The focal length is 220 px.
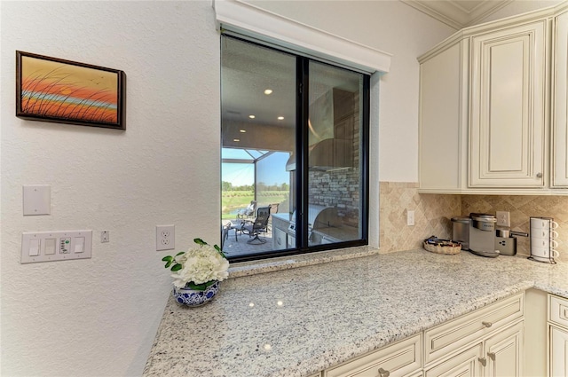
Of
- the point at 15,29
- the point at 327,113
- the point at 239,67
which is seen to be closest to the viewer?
the point at 15,29

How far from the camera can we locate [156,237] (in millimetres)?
1072

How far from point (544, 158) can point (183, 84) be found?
206cm

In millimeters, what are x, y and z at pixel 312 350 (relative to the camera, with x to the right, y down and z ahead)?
(84, 473, 653)

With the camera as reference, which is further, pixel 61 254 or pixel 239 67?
pixel 239 67

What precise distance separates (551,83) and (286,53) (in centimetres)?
155

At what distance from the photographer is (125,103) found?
1.02 m

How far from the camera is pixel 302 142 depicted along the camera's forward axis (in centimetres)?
148

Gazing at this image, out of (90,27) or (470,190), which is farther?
(470,190)

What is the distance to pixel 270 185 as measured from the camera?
150cm

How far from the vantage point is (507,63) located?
1389mm

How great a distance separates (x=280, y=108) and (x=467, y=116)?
1.26 m

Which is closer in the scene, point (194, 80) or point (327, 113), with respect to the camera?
point (194, 80)

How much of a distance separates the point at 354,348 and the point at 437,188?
144 centimetres

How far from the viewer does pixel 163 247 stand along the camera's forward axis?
3.55 feet

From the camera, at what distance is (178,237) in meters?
1.12

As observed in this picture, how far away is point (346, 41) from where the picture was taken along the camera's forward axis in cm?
144

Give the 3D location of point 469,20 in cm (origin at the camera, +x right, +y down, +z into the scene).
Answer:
(166, -150, 200)

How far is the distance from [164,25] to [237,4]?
38cm

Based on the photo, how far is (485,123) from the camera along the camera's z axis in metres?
1.46

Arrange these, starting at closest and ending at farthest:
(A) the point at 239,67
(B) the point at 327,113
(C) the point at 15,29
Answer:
(C) the point at 15,29 < (A) the point at 239,67 < (B) the point at 327,113

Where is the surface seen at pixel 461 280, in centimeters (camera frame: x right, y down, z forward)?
(91, 48, 115)

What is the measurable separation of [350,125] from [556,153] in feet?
3.82
